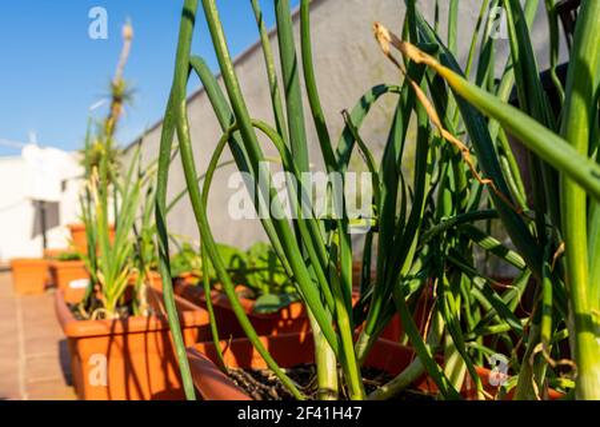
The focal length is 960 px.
Q: What's the distance from my viewpoint to the terracotta pot at (302,355)?
[A] 0.7 metres
[B] 0.4 metres
[C] 1.0 metres
[D] 0.5 metres
A: C
Q: What is the distance between the camera and the pot rim at (128,323)?
[A] 1.4 metres
[B] 2.5 metres
A: A
Q: How far into the scene is the spot at (96,280), counting from the camera?
[A] 1.7 metres
[B] 3.4 metres
A: A
Q: What's the range from the camera to the spot at (140,294)?
[A] 1.7 metres
[B] 2.8 metres
A: A
Q: Distance between the pot rim at (128,323) and the terracotta pot at (302,355) please
[A] 0.2 metres
[B] 0.4 metres
A: B
